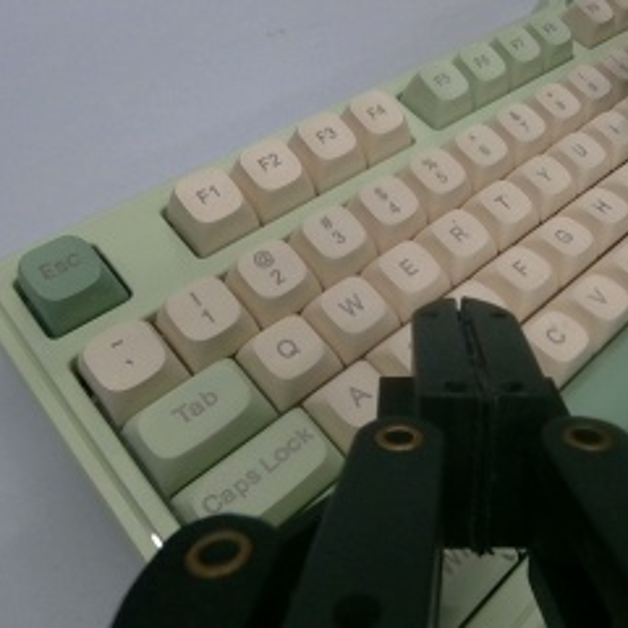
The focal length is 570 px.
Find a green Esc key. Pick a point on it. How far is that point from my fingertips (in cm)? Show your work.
Where the fingertips would meet: at (446, 352), depth ≈ 11.4 cm
Green Esc key: at (69, 278), depth ≈ 12.6 cm
Ahead = object depth - fingertip depth = 12.6 - 11.4 = 1.2 cm
Right of the fingertips ≈ -8.3 cm
Down from the fingertips ≈ -1.5 cm
Straight-line distance = sqrt(ahead^2 + right^2 + down^2) = sqrt(1.2^2 + (-8.3)^2 + (-1.5)^2) = 8.5 cm
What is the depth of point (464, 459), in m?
0.078
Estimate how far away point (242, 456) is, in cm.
11.6
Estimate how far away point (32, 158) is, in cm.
19.7
